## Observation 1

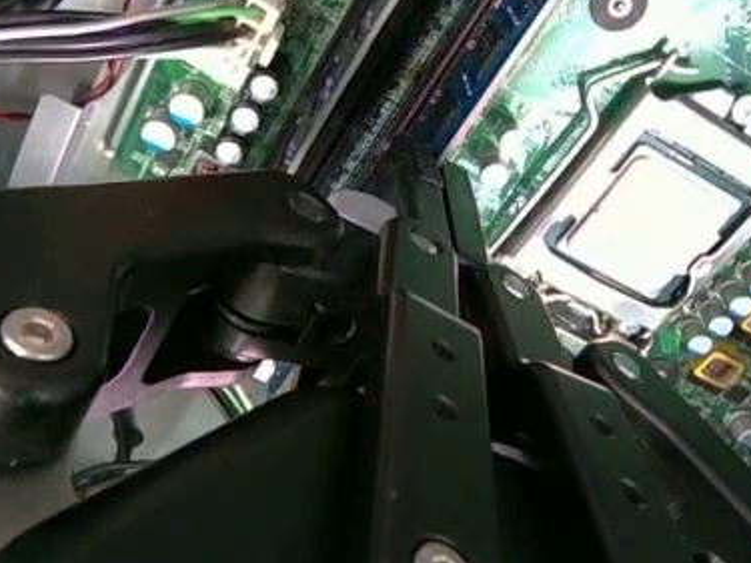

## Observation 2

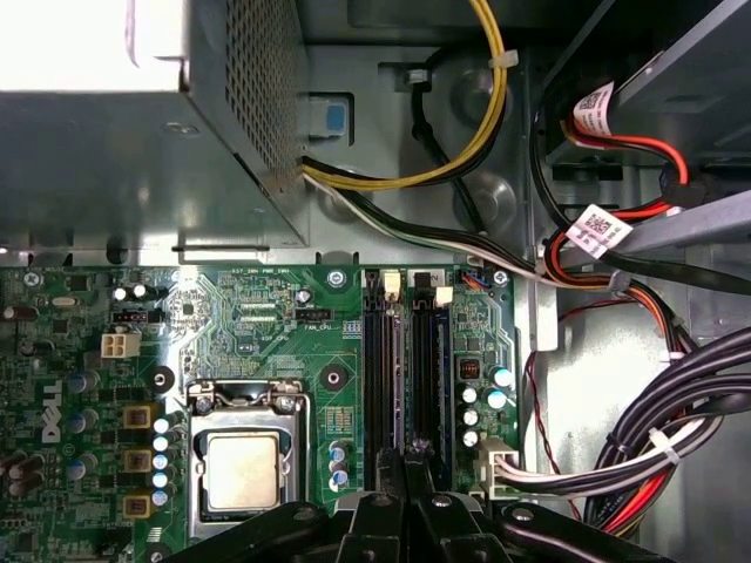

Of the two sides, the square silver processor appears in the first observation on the right.
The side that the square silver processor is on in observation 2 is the left.
